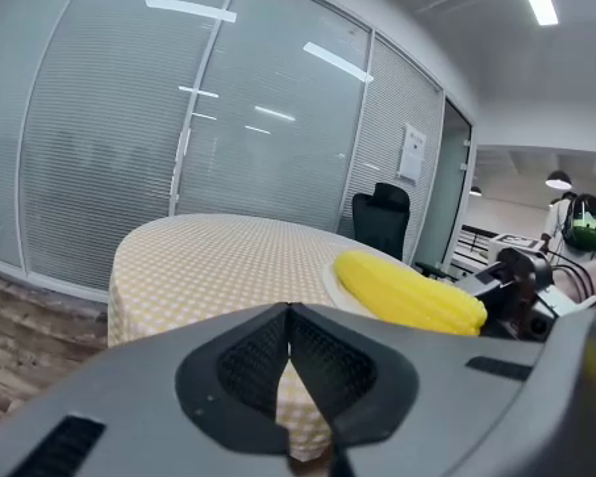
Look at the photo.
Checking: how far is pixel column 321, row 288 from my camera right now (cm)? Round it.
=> 45 cm
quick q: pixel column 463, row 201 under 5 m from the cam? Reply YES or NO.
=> YES
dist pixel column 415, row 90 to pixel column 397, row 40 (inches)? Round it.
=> 19 in
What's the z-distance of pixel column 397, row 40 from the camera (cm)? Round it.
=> 112 cm
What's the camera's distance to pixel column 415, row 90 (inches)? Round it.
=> 53 in
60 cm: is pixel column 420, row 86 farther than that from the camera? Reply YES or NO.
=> YES
